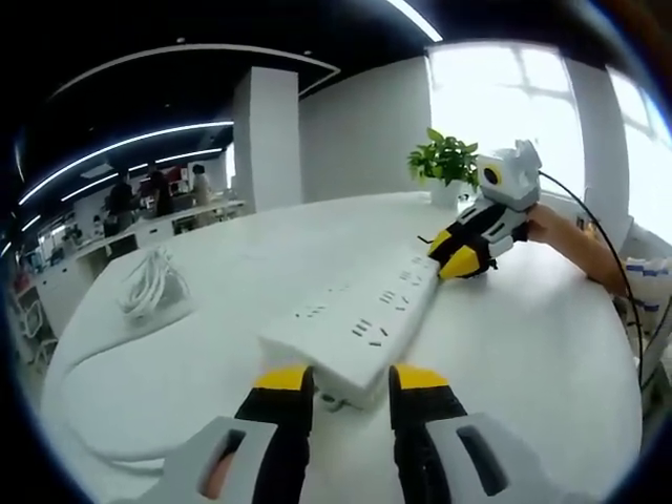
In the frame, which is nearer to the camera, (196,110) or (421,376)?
(421,376)

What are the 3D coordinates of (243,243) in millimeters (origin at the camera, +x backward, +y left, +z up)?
(-462, 233, 49)

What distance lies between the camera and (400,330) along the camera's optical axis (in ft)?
0.479

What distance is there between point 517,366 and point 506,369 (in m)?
0.011

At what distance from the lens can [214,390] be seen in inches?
4.72

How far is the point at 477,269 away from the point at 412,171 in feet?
3.174

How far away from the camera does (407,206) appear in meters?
0.868

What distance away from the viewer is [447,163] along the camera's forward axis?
810 mm

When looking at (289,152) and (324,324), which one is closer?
(324,324)

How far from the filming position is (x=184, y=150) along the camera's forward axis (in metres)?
3.375

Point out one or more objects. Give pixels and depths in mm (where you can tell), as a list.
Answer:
- potted plant (448, 163): 808 mm
- strip (357, 324): 147 mm
- desk (536, 347)

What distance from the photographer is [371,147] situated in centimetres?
251.9

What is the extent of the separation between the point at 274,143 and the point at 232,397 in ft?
9.102

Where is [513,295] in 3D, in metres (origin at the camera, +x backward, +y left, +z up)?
(-0.214, -0.205, -0.038)

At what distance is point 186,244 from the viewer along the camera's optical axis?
1.651 ft

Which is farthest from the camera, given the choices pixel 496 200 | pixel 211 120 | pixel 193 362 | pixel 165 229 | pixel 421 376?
pixel 211 120

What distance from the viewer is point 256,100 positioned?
1.929 meters

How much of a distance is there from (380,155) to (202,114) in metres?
3.152
